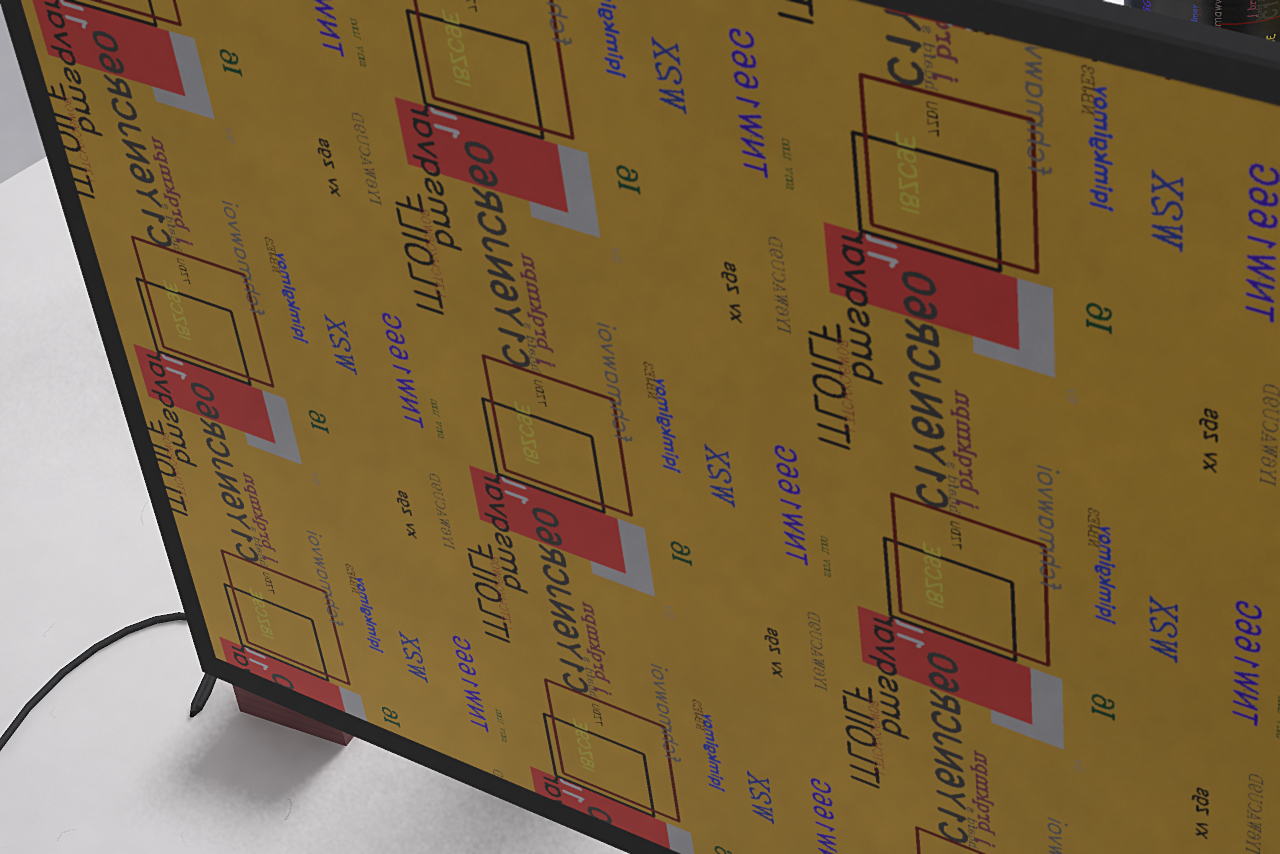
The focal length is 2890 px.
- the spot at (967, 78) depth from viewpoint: 576 mm
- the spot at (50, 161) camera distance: 778 mm
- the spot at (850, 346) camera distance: 644 mm
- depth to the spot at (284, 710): 1067 mm
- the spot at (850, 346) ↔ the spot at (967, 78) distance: 87 mm
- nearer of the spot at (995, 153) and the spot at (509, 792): the spot at (995, 153)
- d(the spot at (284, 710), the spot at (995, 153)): 548 mm
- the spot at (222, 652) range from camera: 891 mm
